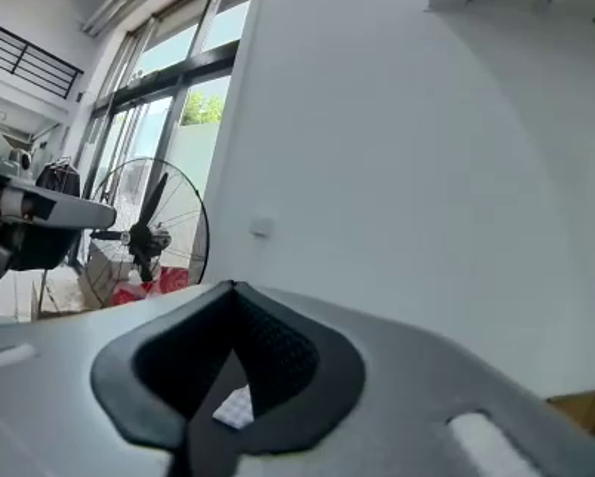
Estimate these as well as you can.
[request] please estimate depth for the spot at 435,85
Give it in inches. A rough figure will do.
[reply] 29 in
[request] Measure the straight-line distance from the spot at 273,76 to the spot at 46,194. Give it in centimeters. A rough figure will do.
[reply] 118 cm
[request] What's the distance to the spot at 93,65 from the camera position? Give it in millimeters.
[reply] 1968 mm
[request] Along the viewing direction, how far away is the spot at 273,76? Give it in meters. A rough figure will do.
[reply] 0.97 m
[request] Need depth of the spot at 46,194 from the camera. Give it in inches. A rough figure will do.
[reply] 4 in
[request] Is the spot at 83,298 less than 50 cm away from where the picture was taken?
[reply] No
